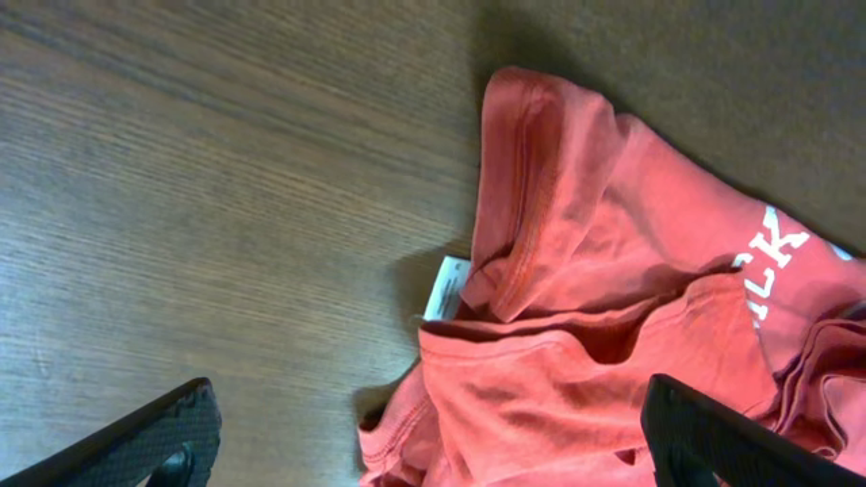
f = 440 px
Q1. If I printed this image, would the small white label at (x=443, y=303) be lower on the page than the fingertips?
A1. No.

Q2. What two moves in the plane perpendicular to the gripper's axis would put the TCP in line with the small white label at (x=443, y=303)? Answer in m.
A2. You'd move 0.004 meters right and 0.043 meters down.

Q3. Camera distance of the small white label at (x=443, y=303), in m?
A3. Around 0.206 meters.

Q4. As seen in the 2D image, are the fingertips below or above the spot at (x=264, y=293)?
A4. The fingertips appear below the spot at (x=264, y=293) in the 2D image.

